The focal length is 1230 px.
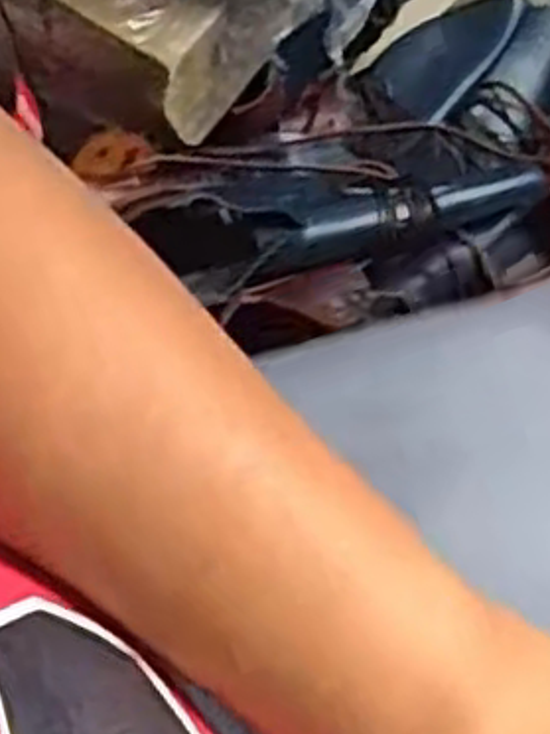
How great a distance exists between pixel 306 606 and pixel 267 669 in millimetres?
17

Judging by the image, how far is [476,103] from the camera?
0.822 metres

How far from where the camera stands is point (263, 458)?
272 mm

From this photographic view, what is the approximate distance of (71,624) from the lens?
10.58 inches

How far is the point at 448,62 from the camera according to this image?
2.636 ft

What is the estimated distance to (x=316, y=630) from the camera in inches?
10.36

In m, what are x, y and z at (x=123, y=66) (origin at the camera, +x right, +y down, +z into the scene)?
(-0.086, -0.172, 0.706)

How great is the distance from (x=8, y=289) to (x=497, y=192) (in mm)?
505

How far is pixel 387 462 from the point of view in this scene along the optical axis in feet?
1.121

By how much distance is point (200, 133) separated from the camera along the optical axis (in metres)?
0.762

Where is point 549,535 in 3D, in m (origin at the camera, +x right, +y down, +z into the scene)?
(0.076, 0.047, 0.339)

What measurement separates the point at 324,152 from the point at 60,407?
56.2 centimetres

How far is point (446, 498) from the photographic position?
339mm

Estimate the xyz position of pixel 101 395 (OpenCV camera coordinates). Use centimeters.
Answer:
(-3.5, 0.6, 25.7)

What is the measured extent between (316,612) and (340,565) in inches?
0.46

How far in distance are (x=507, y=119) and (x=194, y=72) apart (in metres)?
0.241

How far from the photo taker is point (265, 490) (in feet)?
0.876
